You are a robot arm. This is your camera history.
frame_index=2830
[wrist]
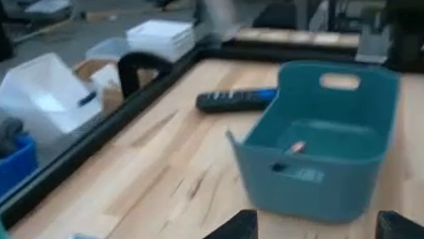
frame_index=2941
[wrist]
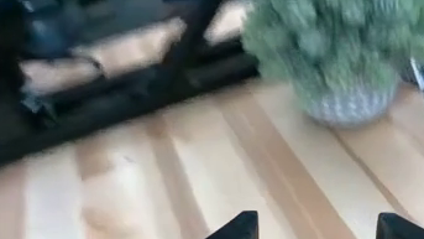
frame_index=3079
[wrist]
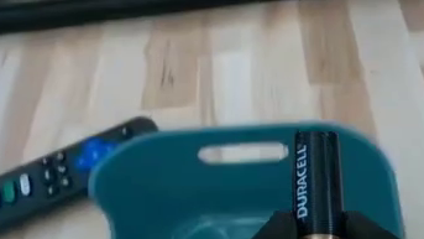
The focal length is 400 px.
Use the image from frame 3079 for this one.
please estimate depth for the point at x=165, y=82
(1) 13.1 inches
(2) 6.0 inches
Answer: 1
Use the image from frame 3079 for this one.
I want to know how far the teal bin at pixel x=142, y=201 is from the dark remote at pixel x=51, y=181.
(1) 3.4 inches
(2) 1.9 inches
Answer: 1
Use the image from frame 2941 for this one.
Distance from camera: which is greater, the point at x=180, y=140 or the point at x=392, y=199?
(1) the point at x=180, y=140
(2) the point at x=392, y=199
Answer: 1
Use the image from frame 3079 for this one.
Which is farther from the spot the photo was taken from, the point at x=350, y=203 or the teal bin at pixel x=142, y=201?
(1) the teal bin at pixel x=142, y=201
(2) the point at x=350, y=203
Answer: 1
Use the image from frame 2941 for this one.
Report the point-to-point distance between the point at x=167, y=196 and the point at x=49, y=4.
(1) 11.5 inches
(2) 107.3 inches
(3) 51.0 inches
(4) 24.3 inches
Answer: 2
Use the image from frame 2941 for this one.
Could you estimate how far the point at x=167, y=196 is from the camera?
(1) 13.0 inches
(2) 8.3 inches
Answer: 1
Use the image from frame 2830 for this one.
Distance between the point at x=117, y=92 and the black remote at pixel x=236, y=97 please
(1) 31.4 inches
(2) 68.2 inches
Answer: 2
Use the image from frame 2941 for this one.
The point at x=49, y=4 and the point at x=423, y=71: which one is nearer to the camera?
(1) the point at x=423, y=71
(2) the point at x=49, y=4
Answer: 1
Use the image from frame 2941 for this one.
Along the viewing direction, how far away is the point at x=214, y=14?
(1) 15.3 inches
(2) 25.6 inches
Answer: 1
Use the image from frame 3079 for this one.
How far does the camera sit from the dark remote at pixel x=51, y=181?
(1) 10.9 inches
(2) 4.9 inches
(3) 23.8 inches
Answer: 1
